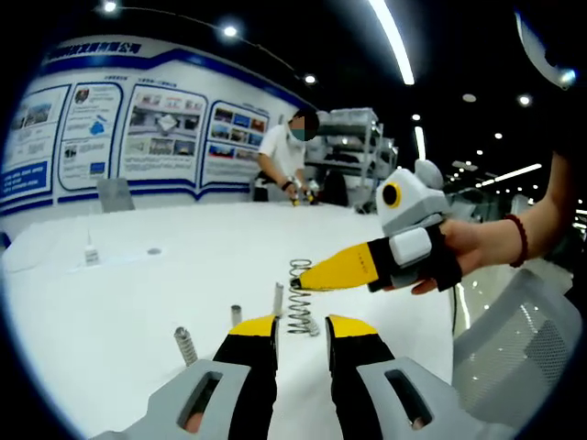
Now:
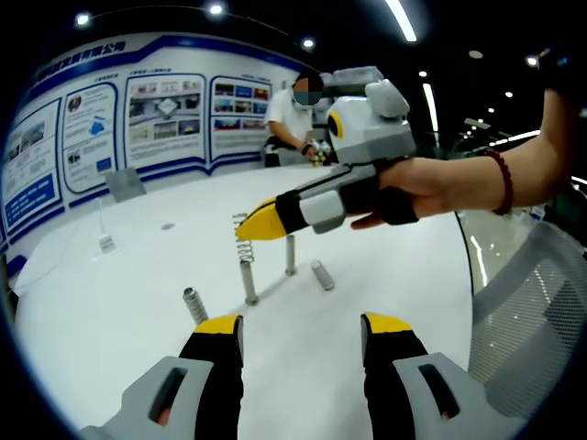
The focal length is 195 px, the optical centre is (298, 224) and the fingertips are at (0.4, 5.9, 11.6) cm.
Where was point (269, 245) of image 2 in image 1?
[256, 288]
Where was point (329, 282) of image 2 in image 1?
[314, 328]
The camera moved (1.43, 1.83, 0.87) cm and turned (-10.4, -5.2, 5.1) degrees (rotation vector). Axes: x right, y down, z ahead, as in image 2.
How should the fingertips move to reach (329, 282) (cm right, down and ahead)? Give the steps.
Match in image 1: (314, 328)
Lens distortion: small
Corrected for the turn = (314, 328) rotated by (10.4, 5.2, -5.1) degrees = (337, 285)
Disparity in x = 337 - 329 = 8 px, too small to triangulate
Depth ≈ 24.3 cm
Right of the camera ≈ 4.0 cm
Down from the camera ≈ 7.5 cm
From the fingertips = (right, down, depth) - fingertips = (4.0, 7.5, 24.3) - (0.4, 5.9, 11.6) = (3.6, 1.6, 12.7) cm
Between the fingers? no
